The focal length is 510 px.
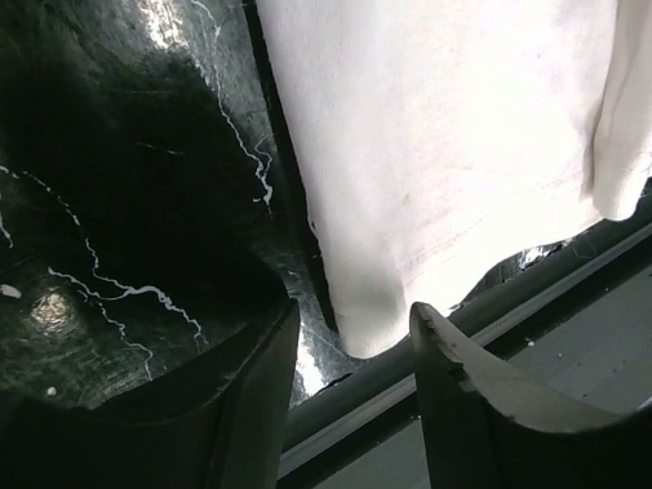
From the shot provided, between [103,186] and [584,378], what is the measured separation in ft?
0.82

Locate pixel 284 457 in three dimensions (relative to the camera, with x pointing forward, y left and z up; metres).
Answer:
(0.183, 0.015, -0.078)

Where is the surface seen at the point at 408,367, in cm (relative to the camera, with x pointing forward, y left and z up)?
(19.4, -3.2, -4.8)

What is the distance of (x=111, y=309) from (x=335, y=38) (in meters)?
0.09

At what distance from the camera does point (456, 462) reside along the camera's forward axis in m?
0.08

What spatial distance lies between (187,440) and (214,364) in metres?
0.04

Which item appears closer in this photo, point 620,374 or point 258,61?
point 258,61

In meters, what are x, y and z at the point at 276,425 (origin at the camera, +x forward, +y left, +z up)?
(0.123, 0.012, -0.044)

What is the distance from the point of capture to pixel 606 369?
0.865 ft

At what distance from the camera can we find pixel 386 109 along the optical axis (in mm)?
130

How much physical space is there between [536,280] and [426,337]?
11.4 centimetres

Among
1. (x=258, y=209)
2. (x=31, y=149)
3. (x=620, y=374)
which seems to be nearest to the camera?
(x=31, y=149)

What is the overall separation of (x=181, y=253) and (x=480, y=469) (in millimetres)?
90

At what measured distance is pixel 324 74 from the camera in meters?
0.12

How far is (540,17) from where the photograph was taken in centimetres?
14.0

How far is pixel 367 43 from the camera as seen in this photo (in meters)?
0.12

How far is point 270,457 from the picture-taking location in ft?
0.38

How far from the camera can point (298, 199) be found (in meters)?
0.14

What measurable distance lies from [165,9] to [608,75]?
14.1cm

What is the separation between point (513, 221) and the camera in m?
0.17

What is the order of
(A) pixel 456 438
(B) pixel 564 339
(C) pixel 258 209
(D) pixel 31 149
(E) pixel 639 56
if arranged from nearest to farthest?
(A) pixel 456 438 < (D) pixel 31 149 < (C) pixel 258 209 < (E) pixel 639 56 < (B) pixel 564 339

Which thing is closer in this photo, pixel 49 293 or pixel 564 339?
pixel 49 293

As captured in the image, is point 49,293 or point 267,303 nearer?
point 49,293
